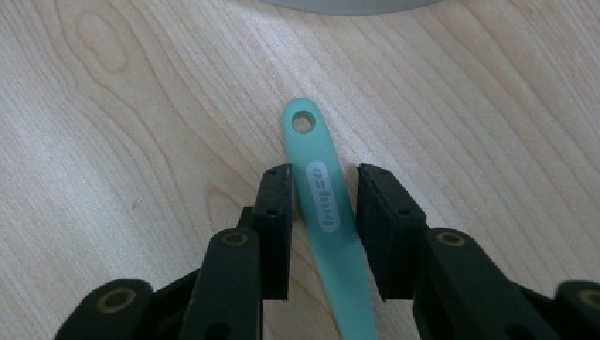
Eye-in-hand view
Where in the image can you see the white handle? I can't find the white handle in this picture.
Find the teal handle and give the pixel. 324,206
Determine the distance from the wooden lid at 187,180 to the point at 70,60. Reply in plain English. This image doesn't seem to have a wooden lid in it.
